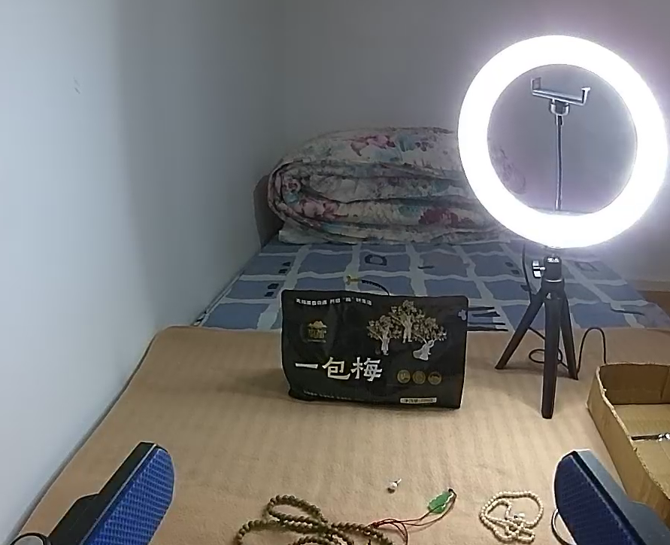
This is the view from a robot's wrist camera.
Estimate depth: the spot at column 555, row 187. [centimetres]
It's 52 centimetres away.
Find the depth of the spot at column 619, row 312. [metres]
Approximately 0.85 metres.
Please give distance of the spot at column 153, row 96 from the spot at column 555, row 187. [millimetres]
About 646 millimetres apart.
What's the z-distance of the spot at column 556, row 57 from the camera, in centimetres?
Looks like 45 centimetres.
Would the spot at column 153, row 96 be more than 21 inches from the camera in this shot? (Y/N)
Y
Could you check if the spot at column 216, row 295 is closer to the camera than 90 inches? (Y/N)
Y
